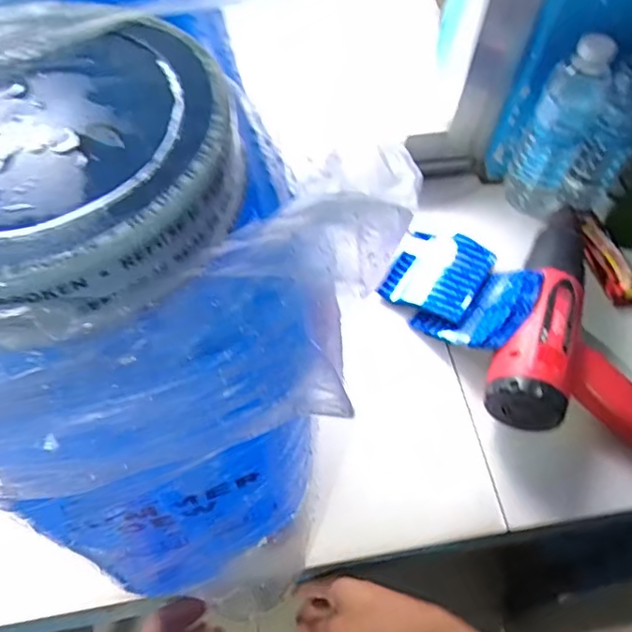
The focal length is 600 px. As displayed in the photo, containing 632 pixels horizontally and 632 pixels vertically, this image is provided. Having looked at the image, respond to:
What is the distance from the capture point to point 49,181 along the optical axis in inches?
6.10

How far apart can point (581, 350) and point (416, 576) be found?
897 millimetres

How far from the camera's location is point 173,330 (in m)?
0.169

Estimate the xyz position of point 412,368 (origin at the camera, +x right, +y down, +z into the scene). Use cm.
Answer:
(9.8, 5.3, 60.8)

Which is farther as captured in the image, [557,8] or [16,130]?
[557,8]

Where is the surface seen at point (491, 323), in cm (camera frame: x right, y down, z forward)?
(16.8, 0.7, 57.2)

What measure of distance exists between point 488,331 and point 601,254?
0.204 meters

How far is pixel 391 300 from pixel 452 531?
0.235m

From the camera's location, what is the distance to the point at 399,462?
55.8 centimetres

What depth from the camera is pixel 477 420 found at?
57.6cm

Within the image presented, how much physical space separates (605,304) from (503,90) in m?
0.260

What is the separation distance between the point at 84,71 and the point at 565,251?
0.552 metres

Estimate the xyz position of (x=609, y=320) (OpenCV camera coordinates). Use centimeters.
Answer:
(31.3, 0.5, 63.9)

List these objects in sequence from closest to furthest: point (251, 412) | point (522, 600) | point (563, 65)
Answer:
1. point (251, 412)
2. point (563, 65)
3. point (522, 600)

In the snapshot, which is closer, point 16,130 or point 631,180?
point 16,130

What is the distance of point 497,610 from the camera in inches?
49.06

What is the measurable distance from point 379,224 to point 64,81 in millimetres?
133

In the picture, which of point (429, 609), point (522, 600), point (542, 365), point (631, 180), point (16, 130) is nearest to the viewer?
point (16, 130)

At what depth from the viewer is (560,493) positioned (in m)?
0.554

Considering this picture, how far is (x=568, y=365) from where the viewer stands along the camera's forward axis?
54.8 centimetres

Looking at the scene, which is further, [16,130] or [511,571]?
[511,571]

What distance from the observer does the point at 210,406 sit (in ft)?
0.668

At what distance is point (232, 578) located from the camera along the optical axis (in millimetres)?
443
